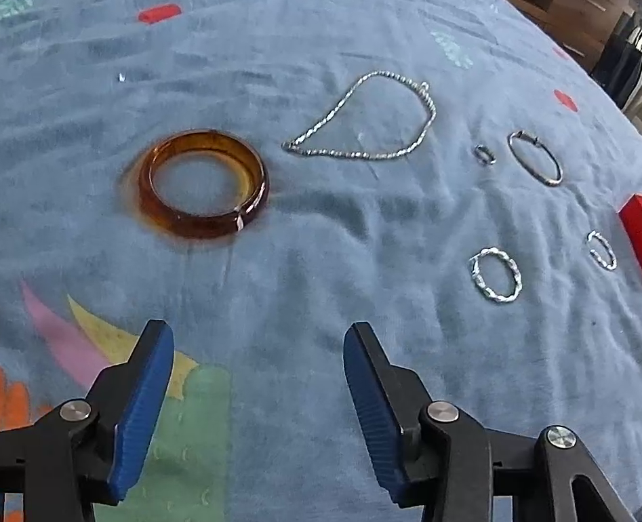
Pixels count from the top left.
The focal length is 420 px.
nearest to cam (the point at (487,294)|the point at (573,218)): the point at (487,294)
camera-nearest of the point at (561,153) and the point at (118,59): the point at (118,59)
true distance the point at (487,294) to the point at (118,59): 12.5 inches
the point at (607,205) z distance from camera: 14.3 inches
